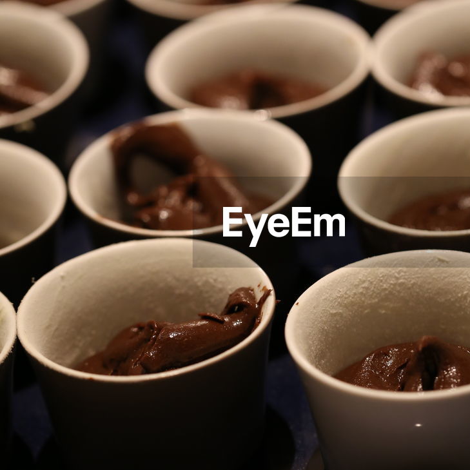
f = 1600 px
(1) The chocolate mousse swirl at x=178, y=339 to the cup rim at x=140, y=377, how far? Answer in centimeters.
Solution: 2.1
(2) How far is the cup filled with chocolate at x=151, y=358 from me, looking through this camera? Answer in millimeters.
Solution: 481
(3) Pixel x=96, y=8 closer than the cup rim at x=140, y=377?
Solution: No.
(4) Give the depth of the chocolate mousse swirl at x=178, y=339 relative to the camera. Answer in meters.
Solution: 0.483
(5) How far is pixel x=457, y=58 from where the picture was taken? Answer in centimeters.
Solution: 65.3
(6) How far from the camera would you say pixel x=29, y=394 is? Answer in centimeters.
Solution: 54.6
